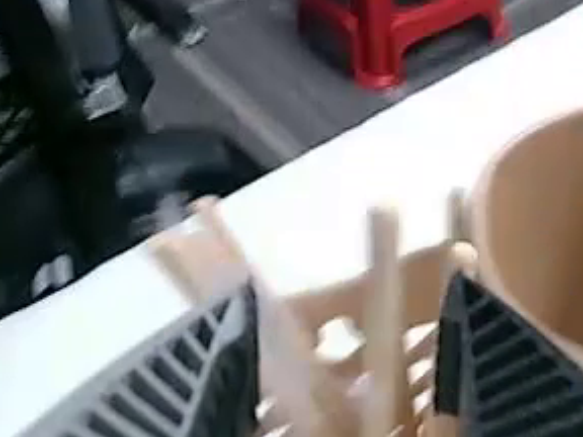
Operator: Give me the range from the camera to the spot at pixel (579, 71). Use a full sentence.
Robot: The picture puts the spot at pixel (579, 71) at a depth of 17.2 inches.
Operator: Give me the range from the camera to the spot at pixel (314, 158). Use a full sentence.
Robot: The picture puts the spot at pixel (314, 158) at a depth of 16.6 inches.
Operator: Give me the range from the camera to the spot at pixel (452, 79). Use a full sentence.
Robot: The picture puts the spot at pixel (452, 79) at a depth of 17.5 inches.
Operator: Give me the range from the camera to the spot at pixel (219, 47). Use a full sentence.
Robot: The picture puts the spot at pixel (219, 47) at a depth of 56.1 inches.
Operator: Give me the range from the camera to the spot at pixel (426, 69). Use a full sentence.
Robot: The picture puts the spot at pixel (426, 69) at a depth of 52.7 inches.
